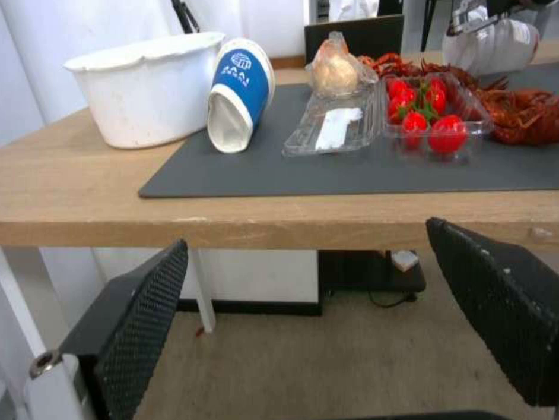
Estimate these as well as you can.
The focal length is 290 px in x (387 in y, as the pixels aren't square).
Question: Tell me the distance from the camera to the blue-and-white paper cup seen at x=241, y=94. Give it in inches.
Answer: Its depth is about 13.9 inches.

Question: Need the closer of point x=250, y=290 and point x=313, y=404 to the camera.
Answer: That would be point x=313, y=404.

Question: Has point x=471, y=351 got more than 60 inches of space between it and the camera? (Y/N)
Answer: N.

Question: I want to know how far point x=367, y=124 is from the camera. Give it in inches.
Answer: Approximately 13.9 inches.

